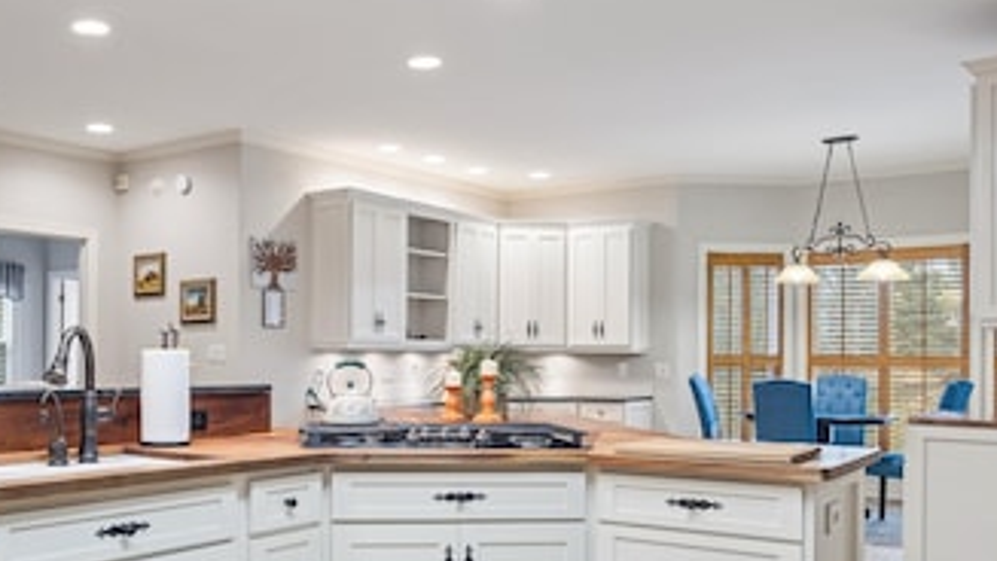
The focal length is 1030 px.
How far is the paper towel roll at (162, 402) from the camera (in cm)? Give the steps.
Edge pixels: (165, 347), (165, 446)
Physical span ~ 31.0 cm
Span in pixels = 446 - 347 = 99 px
Depth = focal length * physical span / span in pixels = 1030 * 31.0 / 99 = 322.5 cm
